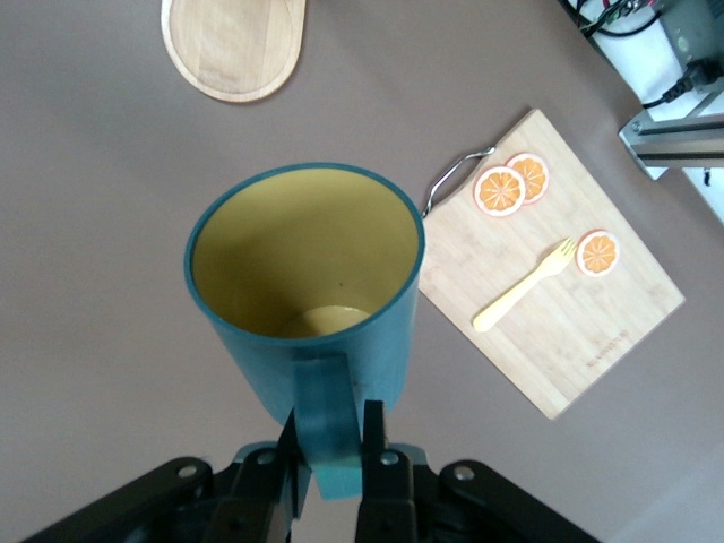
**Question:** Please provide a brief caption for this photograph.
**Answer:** Gripper holding a blue mug near a cutting board

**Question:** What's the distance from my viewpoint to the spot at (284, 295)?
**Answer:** The depth is 21.3 cm.

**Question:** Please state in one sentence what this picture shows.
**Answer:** A black gripper holds a blue mug with a yellow interior by its handle above a grey surface on which a wooden cutting board and another wooden item lie.

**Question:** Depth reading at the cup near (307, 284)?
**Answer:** The depth is 21.4 cm.

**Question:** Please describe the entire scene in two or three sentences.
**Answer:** A black gripper at the bottom of the view grasps the handle of an empty blue mug with a yellow interior. To the right, a wooden board with a metal handle carries a pale yellow fork and three orange slices, while a rounded wooden item lies near the top edge of the grey surface. Metal framing and black cables are visible in the upper right corner.

